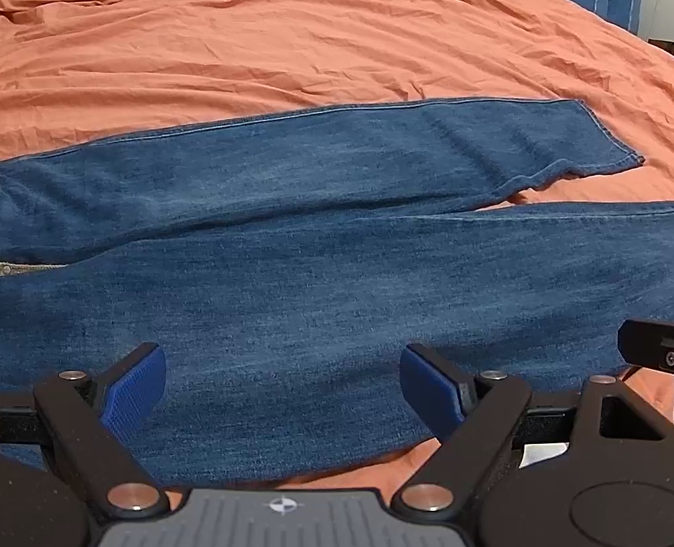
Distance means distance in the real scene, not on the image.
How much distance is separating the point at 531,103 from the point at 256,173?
43.9cm

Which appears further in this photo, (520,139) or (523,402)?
(520,139)

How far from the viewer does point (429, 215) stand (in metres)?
0.481

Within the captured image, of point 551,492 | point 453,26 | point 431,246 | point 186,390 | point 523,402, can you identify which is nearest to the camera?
point 551,492

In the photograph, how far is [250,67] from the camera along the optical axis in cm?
65.1

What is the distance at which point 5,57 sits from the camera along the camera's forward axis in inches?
25.93

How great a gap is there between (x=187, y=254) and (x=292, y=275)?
9.1 centimetres

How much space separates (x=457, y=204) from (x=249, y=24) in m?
0.518

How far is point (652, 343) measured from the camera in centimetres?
17.2

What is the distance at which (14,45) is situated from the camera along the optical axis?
69.3cm

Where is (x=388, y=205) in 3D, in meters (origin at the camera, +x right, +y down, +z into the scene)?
(0.054, -0.069, 0.514)

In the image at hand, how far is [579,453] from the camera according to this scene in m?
0.071

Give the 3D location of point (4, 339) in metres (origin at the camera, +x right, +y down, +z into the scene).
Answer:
(-0.262, 0.058, 0.332)

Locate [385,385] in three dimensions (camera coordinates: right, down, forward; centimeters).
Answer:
(3.7, 8.3, 36.4)

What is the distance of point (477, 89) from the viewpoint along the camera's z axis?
693 mm

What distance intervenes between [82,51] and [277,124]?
0.396 meters

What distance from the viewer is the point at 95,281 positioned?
366 mm

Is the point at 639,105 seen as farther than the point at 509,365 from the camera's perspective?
Yes

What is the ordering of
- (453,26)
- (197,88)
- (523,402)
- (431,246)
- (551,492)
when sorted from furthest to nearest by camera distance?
(453,26)
(197,88)
(431,246)
(523,402)
(551,492)

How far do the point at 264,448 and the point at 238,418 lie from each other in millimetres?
29

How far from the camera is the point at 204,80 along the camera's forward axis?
612 millimetres

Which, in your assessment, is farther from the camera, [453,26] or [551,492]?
[453,26]
